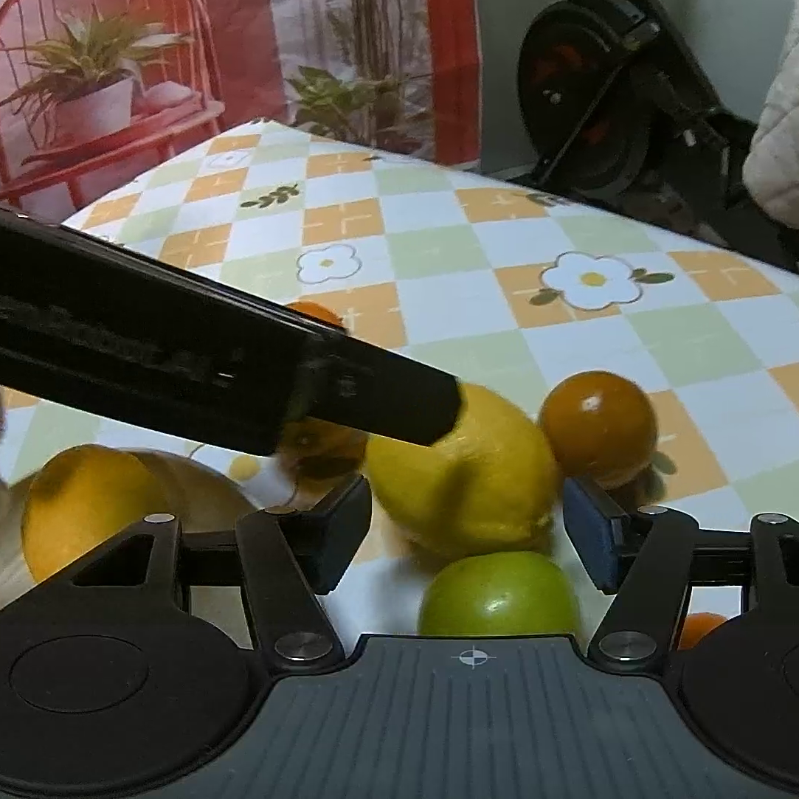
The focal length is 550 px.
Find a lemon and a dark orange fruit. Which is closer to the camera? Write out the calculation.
Lemon: at (482, 490), depth ≈ 15.2 cm
Dark orange fruit: at (596, 420), depth ≈ 18.1 cm
Depths: 15.2 < 18.1
Closer to the camera: lemon
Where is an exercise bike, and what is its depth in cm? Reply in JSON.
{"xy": [617, 97], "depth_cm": 101.6}
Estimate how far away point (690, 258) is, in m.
0.318
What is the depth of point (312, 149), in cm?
47.2
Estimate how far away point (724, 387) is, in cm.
23.7
